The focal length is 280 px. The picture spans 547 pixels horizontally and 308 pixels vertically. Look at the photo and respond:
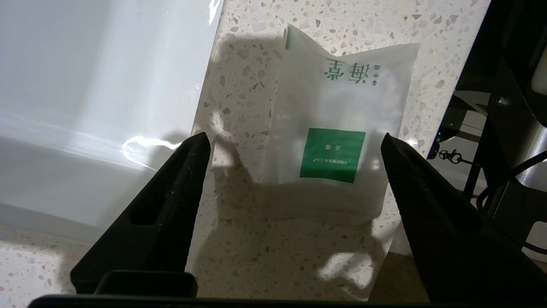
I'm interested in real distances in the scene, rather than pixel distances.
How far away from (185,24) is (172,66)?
0.83 inches

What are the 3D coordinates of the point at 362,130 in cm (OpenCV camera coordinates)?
(4.3, -1.4, 13.5)

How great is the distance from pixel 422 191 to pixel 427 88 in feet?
0.250

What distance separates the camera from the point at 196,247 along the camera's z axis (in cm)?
15.6

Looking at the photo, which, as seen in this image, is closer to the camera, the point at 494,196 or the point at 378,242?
the point at 378,242

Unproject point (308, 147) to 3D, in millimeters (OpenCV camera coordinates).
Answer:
(17, -5, 138)

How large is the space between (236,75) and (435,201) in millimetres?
101

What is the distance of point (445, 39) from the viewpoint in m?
0.141

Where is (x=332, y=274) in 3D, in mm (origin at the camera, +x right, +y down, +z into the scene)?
(36, 69, 167)

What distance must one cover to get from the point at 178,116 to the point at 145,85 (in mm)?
23

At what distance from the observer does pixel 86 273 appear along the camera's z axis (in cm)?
6.2

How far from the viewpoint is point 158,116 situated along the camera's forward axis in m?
0.148

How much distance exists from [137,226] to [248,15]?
0.106 metres

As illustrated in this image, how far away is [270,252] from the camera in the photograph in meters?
0.160

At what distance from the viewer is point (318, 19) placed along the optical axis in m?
0.135

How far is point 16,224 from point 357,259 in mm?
197

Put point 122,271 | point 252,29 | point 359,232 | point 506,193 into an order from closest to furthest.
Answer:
point 122,271 → point 252,29 → point 359,232 → point 506,193

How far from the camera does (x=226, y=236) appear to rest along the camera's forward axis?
156 mm

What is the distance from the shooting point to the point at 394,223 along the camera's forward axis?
0.162 meters

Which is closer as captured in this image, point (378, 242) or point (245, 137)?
point (245, 137)

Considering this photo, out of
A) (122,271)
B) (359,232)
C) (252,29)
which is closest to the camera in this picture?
(122,271)

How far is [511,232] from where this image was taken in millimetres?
254

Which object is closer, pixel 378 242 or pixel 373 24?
pixel 373 24
